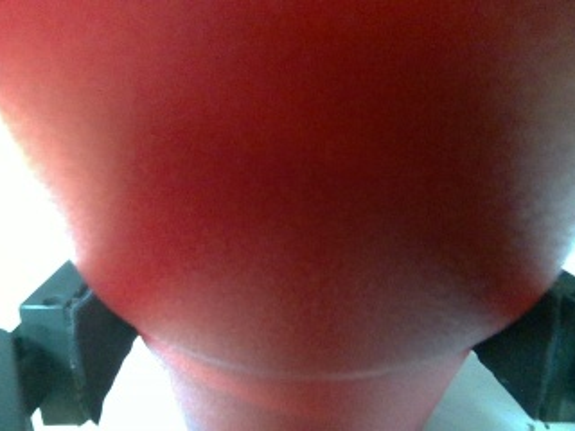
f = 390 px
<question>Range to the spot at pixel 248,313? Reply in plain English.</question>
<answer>The spot at pixel 248,313 sits about 46mm away.</answer>
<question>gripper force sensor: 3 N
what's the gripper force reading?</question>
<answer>The gripper force sensor reads 3 N.</answer>
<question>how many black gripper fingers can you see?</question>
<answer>Two</answer>
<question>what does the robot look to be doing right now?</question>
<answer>Gripping or picking something up</answer>
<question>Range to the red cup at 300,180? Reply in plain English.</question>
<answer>About 35mm from the camera.</answer>
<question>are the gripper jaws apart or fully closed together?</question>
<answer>The jaws are apart, with an object between them.</answer>
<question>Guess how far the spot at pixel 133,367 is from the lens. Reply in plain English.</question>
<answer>Its depth is about 132mm.</answer>
